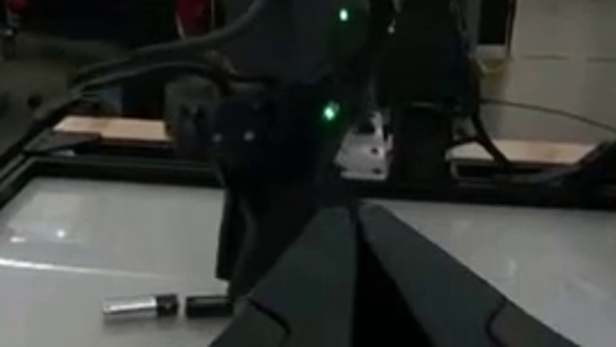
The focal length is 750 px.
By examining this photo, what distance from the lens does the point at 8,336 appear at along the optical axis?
0.475 meters

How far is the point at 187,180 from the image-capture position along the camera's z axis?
2.325 ft

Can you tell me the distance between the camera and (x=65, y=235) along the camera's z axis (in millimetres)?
606

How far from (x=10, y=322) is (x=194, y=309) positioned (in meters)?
0.120

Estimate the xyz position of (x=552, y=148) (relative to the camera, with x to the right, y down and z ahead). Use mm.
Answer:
(260, -28, 799)

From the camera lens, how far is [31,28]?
3.470 metres

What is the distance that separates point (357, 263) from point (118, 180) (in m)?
0.648

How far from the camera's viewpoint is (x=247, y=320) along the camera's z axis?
0.238 feet

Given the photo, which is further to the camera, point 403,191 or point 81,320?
point 403,191

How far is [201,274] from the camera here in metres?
0.557

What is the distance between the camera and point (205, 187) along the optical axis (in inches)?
27.73

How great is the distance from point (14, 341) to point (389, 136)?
402 millimetres

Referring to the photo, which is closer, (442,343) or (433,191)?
(442,343)

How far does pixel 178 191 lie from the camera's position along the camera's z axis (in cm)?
69.1

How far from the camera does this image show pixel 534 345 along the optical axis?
0.067m

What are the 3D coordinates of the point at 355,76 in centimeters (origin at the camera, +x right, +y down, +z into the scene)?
(2.6, -5.5, 42.2)

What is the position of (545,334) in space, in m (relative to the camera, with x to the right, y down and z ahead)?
(0.022, 0.015, 0.069)

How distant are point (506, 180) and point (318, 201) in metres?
0.333

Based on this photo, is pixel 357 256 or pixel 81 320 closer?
pixel 357 256

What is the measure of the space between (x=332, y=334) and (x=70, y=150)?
714 mm

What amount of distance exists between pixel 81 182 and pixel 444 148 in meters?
0.340

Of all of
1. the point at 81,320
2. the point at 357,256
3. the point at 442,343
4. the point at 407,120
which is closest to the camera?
the point at 442,343

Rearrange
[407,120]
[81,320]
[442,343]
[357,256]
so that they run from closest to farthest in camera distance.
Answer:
[442,343]
[357,256]
[81,320]
[407,120]
